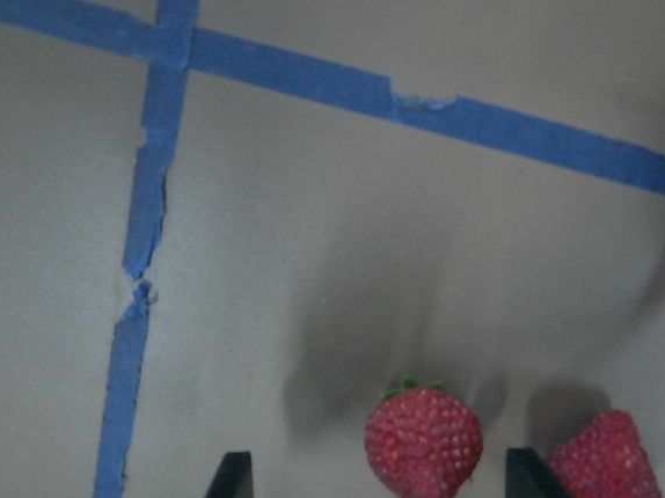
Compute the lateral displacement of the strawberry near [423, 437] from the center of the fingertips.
1.0 cm to the right
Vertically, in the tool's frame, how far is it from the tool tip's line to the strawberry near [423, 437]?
2.1 cm up
